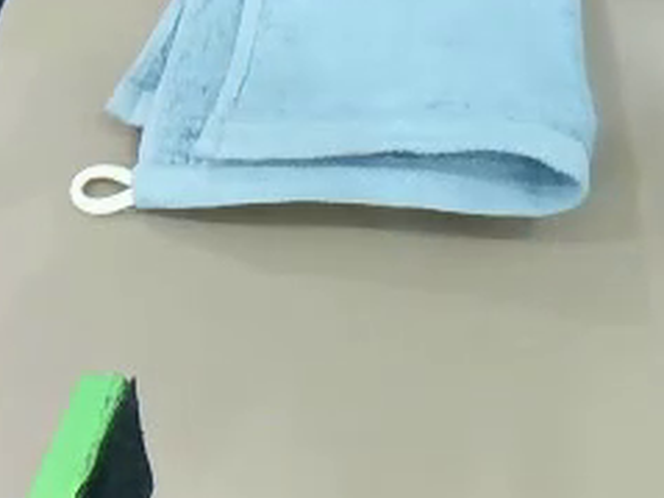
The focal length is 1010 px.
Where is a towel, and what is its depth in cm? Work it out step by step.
Pixel: (365, 40)
Endpoints: (150, 36), (580, 47)
Size in pixels = sqrt((580 - 150)^2 + (47 - 36)^2) = 430 px
True size ≈ 19.6 cm
Depth = focal length * true size / size in pixels = 1010 * 19.6 / 430 = 46.0 cm
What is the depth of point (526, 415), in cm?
35.5
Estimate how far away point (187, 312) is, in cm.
37.4
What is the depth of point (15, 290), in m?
0.376
